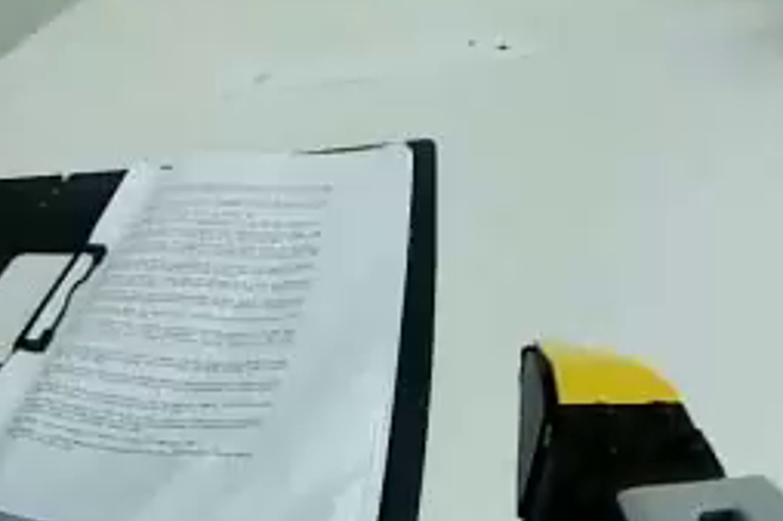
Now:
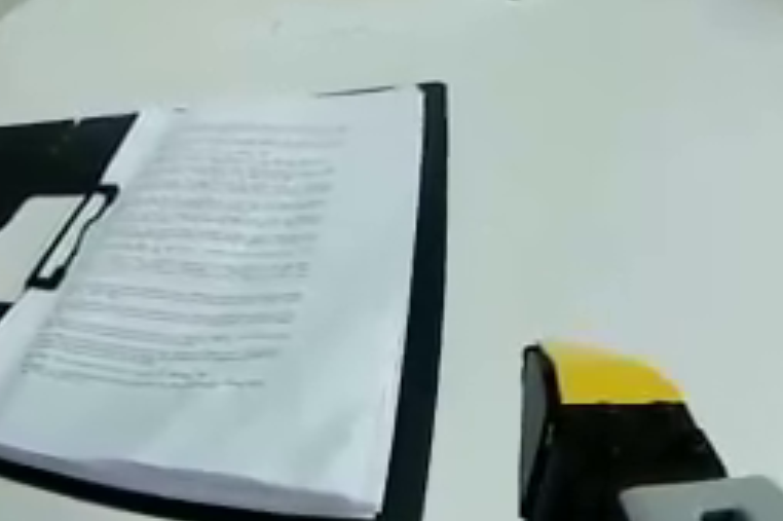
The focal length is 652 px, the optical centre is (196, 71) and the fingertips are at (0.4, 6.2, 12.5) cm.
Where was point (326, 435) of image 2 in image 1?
[313, 505]
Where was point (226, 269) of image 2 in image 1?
[214, 335]
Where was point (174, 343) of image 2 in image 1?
[162, 410]
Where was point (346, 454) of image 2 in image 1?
out of view
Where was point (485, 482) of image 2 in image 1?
[477, 520]
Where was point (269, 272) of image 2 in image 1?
[257, 338]
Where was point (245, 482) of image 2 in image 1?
out of view
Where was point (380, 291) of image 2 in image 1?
[367, 356]
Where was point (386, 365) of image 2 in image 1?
[373, 432]
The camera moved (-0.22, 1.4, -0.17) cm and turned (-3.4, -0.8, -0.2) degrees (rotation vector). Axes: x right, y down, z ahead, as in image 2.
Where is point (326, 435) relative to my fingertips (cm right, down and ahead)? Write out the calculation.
Same point in image 1: (313, 505)
Lens distortion: too large to triangulate
Depth ≈ 21.6 cm
Right of the camera ≈ 4.9 cm
Down from the camera ≈ 13.8 cm
Offset = (right, down, depth) - fingertips = (4.9, 13.8, 21.6) - (0.4, 6.2, 12.5) = (4.5, 7.6, 9.1) cm
Between the fingers? no
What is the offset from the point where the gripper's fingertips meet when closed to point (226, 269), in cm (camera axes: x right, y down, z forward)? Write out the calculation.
Same point in image 1: (214, 335)
Lens distortion: too large to triangulate
Depth ≈ 32.6 cm
Right of the camera ≈ 1.5 cm
Down from the camera ≈ 10.2 cm
Offset = (right, down, depth) - fingertips = (1.5, 10.2, 32.6) - (0.4, 6.2, 12.5) = (1.1, 4.0, 20.1) cm
Between the fingers? no
